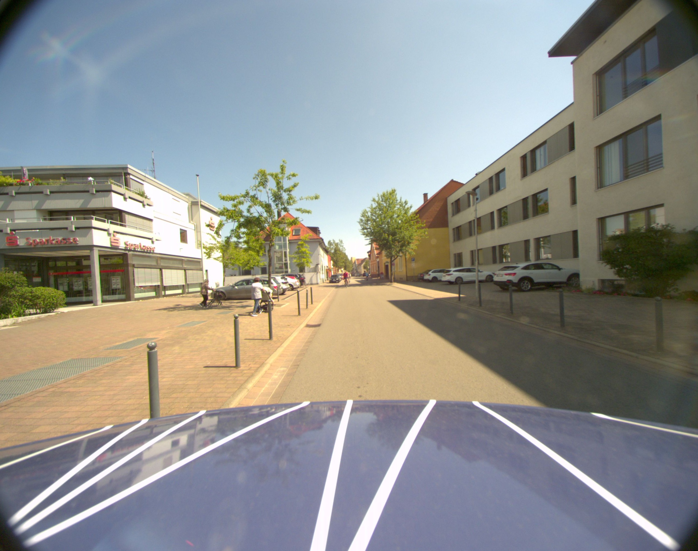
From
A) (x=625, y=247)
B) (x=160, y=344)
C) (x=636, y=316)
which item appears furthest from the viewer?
(x=625, y=247)

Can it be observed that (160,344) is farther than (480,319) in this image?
No

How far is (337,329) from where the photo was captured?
7.61m

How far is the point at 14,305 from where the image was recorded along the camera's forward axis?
10.9m

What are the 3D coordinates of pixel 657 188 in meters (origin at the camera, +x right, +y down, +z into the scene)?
(11.29, -3.30, 9.01)

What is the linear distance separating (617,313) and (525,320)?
2.86 m

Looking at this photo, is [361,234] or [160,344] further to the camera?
[361,234]

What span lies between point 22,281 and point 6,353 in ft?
23.4

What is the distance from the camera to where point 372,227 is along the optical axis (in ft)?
93.3

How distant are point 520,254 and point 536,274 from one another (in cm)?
804

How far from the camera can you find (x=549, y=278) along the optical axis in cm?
1300

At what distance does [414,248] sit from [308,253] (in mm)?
13655

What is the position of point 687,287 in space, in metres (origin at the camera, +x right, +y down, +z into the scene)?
(11.49, 0.32, 8.35)

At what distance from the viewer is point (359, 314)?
32.1 feet

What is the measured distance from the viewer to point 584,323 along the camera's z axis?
658 cm

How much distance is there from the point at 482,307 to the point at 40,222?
85.7 feet

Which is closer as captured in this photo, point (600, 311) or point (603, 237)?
point (600, 311)

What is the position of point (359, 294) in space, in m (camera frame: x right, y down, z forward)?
(0.64, 1.21, 18.17)

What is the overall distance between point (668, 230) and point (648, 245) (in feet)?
3.97

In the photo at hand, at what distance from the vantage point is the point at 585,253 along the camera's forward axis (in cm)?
1186

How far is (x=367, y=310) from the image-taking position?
10.8 meters

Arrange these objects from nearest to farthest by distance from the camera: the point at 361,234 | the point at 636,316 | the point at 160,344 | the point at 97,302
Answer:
the point at 160,344
the point at 636,316
the point at 97,302
the point at 361,234

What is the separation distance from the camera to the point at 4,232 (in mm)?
13367
